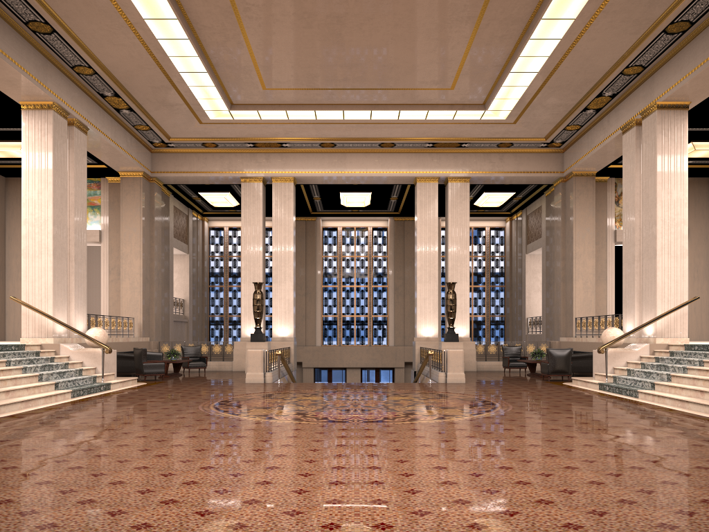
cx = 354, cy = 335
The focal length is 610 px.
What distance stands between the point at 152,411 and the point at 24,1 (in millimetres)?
8019

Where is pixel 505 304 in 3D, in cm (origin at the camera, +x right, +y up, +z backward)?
(677, 142, -2742)

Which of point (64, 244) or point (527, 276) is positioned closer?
point (64, 244)

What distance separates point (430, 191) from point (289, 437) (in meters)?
14.8

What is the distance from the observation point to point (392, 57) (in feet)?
45.3

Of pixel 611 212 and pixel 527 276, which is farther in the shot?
pixel 527 276

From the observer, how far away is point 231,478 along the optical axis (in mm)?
4883

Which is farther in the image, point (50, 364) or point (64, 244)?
point (64, 244)

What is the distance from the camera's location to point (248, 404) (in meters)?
10.3

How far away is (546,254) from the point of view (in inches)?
868

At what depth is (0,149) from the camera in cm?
1694

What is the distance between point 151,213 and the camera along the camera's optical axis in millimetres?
20068

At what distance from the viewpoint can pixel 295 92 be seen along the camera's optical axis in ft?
51.8

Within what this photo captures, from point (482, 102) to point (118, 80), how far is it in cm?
933

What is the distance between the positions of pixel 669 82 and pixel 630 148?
1.94 meters

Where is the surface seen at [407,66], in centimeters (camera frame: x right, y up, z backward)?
(124, 630, -1428)

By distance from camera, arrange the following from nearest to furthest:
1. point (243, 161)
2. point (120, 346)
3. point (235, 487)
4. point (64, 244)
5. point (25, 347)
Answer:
point (235, 487) < point (25, 347) < point (64, 244) < point (120, 346) < point (243, 161)

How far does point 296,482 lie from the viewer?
15.6 feet

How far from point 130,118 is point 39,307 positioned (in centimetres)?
649

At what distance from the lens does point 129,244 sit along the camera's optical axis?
19360mm

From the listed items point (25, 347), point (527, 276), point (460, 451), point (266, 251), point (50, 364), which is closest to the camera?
point (460, 451)

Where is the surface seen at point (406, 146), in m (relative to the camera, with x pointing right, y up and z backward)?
(1.66, 6.09, -19.60)

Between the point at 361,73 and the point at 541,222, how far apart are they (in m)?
10.9
